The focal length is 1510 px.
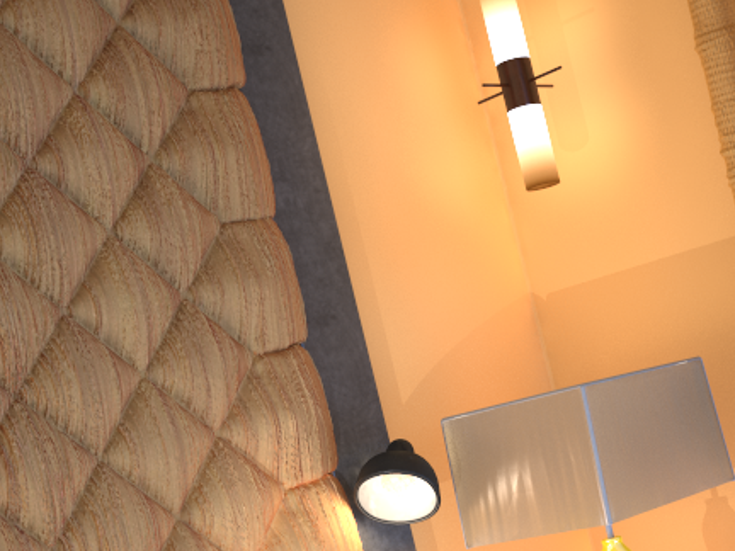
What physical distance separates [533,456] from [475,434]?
169 millimetres

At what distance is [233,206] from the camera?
3.30 metres

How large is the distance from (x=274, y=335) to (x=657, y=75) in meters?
1.19

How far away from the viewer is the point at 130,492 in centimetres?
292

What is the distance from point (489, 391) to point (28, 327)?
1.38m

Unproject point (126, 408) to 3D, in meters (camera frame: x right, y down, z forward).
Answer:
(-0.47, 0.26, 3.00)

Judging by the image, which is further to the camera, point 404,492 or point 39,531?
point 404,492

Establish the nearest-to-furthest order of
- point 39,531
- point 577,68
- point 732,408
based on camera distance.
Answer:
point 39,531 < point 732,408 < point 577,68

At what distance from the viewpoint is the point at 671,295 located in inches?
147

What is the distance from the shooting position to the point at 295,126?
3521mm

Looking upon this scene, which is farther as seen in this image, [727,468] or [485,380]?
[485,380]

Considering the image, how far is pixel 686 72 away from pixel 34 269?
1.65 metres

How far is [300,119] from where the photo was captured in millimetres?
3538

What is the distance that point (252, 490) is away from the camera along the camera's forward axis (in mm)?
3111

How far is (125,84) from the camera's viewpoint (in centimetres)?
316

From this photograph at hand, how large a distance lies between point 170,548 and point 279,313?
587mm

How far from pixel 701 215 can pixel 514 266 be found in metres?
0.58

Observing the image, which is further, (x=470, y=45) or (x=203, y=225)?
(x=470, y=45)

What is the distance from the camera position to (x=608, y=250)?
12.7 feet

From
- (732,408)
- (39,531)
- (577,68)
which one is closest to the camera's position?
(39,531)

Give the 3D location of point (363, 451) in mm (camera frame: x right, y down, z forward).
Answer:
(-10, 400, 3415)

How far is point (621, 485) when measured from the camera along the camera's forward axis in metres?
3.11

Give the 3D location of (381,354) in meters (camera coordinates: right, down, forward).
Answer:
(0.04, 0.19, 3.61)
